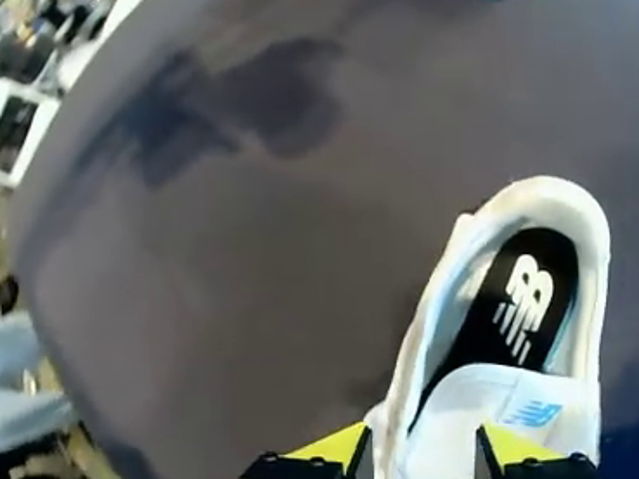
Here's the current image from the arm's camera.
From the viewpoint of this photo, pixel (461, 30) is 278 mm away.
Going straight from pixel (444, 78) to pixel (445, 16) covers 83 mm.
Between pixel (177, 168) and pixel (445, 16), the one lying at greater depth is pixel (177, 168).
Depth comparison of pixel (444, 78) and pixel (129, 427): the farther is pixel (129, 427).
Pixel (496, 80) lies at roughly 255 mm from the camera.
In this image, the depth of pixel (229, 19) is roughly 388 mm.
